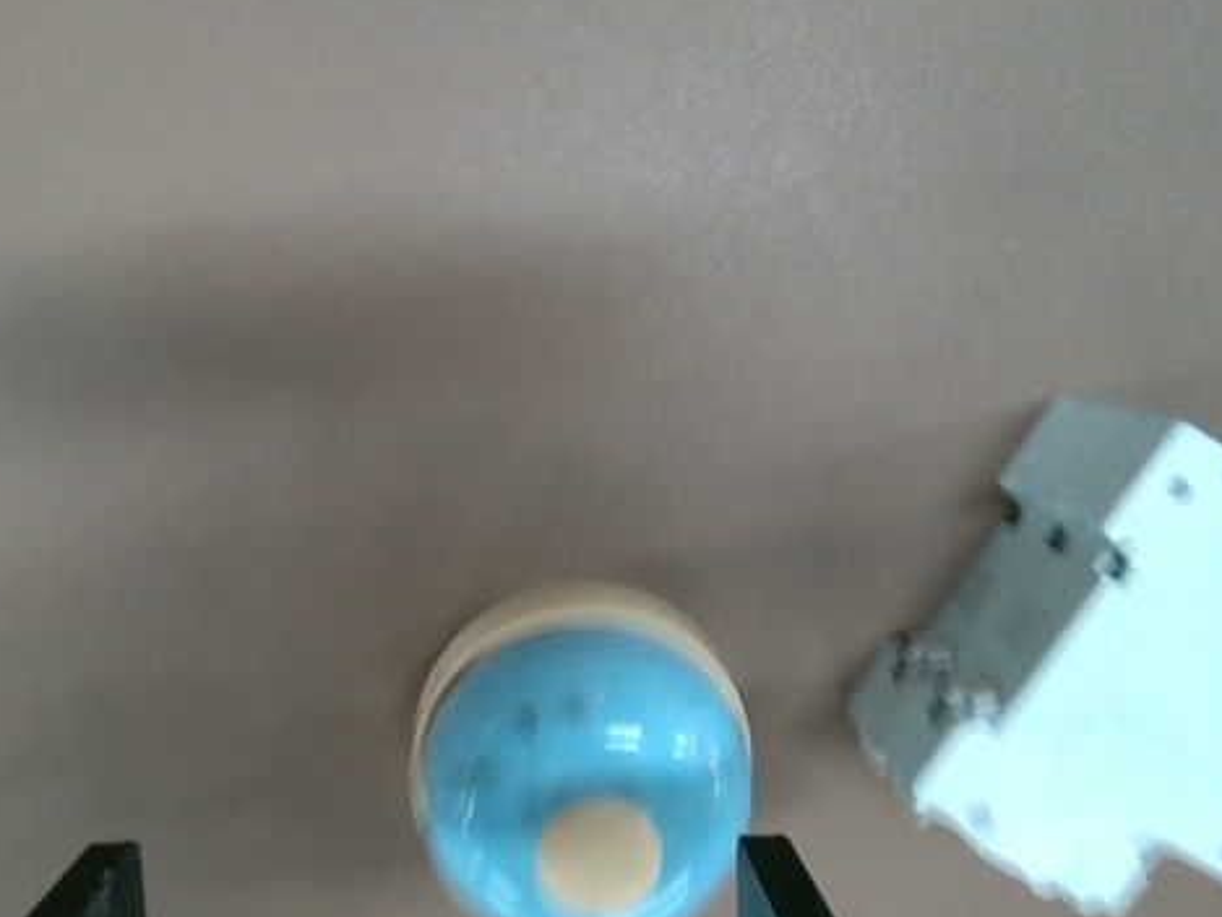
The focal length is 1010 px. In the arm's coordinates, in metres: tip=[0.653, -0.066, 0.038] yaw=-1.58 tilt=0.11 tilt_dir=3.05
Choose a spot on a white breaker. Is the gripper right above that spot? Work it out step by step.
White breaker: pixel (1111, 707)
Where the gripper would land: (441, 855)
Offset right in the picture ≈ 0.110 m
Offset up in the picture ≈ 0.021 m
Picture right, in the arm's axes = (cos(yaw), sin(yaw)) = (cos(-1.58), sin(-1.58)) = (-0.009, -1.000)
Picture up, in the arm's axes = (-sin(yaw), cos(yaw)) = (1.000, -0.009)
Move = offset right × picture right + offset up × picture up = 0.110 × (-0.009, -1.000) + 0.021 × (1.000, -0.009) = (0.020, -0.110) m
Target = tip + move = (0.653, -0.066) + (0.020, -0.110) = (0.673, -0.176) m
Distance to move = √(0.020² + (-0.110)²) = 0.112 m
Lined up (within 0.02 m)? 0.112 ≥ 0.02, so no
